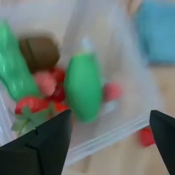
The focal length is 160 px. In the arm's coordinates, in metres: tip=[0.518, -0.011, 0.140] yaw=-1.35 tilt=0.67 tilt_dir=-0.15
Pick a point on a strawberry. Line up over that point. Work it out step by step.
Strawberry: pixel (32, 109)
Where the gripper would land: (90, 122)
Offset right in the image ≈ -0.056 m
Offset up in the image ≈ 0.009 m
Image right, in the arm's axes = (cos(yaw), sin(yaw)) = (cos(-1.35), sin(-1.35)) = (0.219, -0.976)
Image up, in the arm's axes = (-sin(yaw), cos(yaw)) = (0.976, 0.219)
Move = offset right · image right + offset up · image up = -0.056 · (0.219, -0.976) + 0.009 · (0.976, 0.219) = (-0.003, 0.057) m
Goal = tip + move = (0.518, -0.011) + (-0.003, 0.057) = (0.515, 0.046) m
Length of the move = √((-0.003)² + 0.057²) = 0.057 m
Already lined up (within 0.02 m)? 0.057 ≥ 0.02, so no
